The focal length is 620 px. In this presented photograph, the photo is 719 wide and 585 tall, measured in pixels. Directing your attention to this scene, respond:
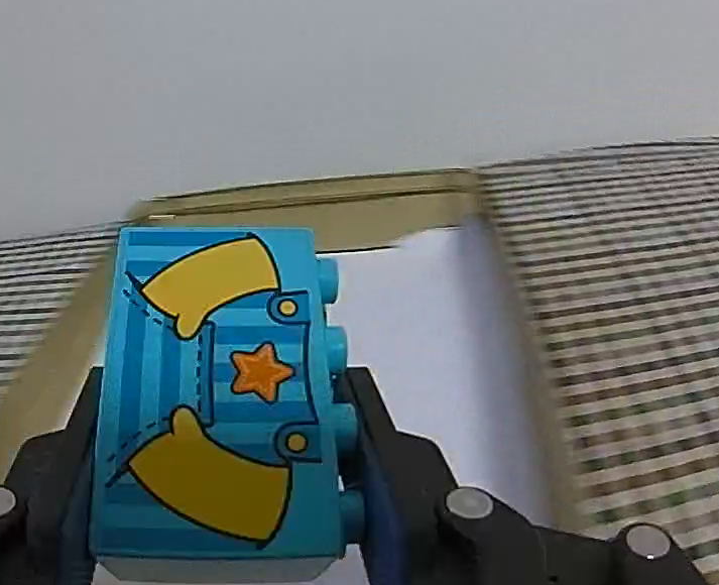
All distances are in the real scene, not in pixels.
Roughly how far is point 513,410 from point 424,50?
25.6cm

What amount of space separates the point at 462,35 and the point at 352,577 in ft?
1.092

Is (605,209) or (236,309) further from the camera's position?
(605,209)

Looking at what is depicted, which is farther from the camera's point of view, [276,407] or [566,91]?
[566,91]

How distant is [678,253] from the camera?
316 millimetres

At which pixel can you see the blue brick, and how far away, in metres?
(213, 397), 0.100 metres

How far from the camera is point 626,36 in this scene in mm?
400

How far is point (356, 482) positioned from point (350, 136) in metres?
0.349

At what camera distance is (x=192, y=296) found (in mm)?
111

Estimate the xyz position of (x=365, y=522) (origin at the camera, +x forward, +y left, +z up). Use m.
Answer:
(0.095, -0.002, -0.037)

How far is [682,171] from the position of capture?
0.399 metres

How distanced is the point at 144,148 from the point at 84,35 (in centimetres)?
9.0

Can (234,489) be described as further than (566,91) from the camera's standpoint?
No

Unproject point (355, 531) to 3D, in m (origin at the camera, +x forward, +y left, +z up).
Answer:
(0.094, -0.001, -0.038)

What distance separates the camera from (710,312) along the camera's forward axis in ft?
0.887

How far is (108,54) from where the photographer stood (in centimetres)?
36.1

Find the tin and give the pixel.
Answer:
[298,199]

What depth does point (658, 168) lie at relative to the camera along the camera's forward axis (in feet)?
1.333

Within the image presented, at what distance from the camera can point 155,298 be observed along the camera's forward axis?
0.359 feet
